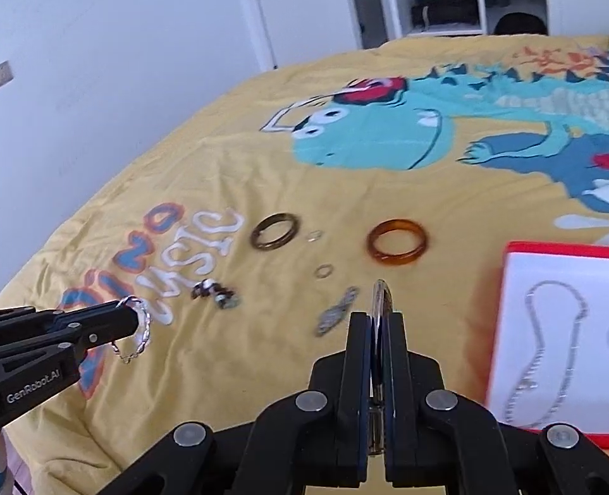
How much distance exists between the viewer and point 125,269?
59.9 centimetres

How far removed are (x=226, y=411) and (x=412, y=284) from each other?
242mm

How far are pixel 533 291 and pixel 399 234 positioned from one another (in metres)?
0.189

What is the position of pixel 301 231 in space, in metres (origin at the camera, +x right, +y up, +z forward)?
(-0.005, 0.022, 0.557)

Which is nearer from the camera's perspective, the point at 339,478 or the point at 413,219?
the point at 339,478

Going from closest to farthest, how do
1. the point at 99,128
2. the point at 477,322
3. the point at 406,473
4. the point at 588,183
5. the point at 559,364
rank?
the point at 406,473
the point at 559,364
the point at 477,322
the point at 588,183
the point at 99,128

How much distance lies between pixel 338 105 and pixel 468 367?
0.727 metres

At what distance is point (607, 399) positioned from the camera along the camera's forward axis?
0.790 ft

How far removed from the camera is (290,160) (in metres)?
0.723

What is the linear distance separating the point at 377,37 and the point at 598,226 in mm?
1939

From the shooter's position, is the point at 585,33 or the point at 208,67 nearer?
the point at 585,33

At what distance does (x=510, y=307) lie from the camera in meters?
0.350

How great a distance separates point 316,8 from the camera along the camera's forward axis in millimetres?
1862

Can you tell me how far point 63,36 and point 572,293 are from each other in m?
1.961

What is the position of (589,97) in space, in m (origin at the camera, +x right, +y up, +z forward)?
(0.572, 0.309, 0.601)

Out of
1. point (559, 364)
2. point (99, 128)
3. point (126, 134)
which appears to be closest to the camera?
point (559, 364)

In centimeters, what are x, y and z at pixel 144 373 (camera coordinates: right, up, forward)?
(-19.3, -14.8, 41.9)

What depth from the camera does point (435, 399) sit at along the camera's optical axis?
0.252 ft

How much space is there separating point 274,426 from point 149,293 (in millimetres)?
504

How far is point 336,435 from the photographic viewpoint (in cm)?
7.5

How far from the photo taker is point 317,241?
52.9cm

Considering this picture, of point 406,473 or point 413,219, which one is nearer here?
point 406,473

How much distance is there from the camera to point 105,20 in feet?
4.867
